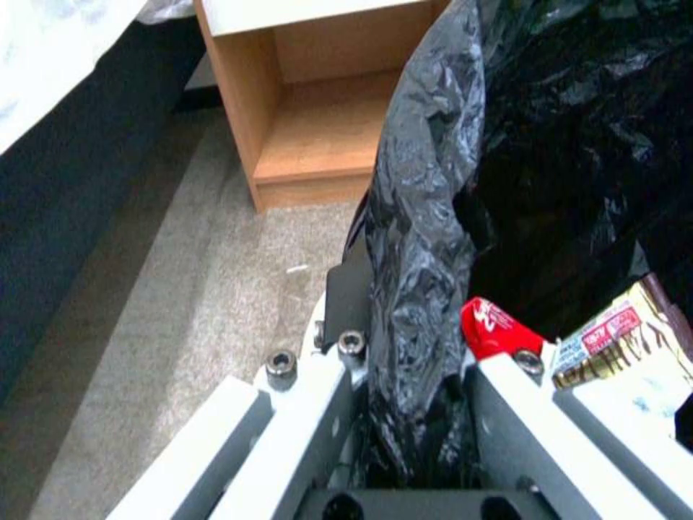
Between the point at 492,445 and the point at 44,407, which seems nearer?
the point at 492,445

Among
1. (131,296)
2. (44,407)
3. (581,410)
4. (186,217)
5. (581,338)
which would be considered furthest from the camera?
(186,217)

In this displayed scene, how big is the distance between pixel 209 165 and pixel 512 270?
0.82 m

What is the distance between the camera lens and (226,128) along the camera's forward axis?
984 mm

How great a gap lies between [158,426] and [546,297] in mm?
538

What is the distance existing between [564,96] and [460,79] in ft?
0.30

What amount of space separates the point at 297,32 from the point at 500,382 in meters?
0.89

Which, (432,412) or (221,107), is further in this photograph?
(221,107)

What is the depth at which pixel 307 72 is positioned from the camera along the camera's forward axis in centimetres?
90.0

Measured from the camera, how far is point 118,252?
2.512 ft

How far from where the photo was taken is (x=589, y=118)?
0.587 ft

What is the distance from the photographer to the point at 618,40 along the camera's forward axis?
6.07 inches

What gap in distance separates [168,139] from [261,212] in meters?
0.44

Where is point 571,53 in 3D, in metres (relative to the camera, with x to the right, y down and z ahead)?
(0.100, -0.068, 0.155)

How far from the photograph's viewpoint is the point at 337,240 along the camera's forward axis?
67.9 cm

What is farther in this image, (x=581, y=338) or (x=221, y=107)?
(x=221, y=107)

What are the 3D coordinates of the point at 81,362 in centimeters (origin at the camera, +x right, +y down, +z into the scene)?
(-46.5, 13.6, 61.7)

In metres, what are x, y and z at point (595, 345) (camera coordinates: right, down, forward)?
(0.165, 0.043, 0.231)

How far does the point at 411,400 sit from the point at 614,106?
17.2 centimetres

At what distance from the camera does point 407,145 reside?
0.10 metres

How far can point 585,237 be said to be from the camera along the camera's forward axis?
0.739 feet

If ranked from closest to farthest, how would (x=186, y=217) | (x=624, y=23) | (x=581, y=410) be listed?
(x=581, y=410) < (x=624, y=23) < (x=186, y=217)

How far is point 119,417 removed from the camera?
548 mm
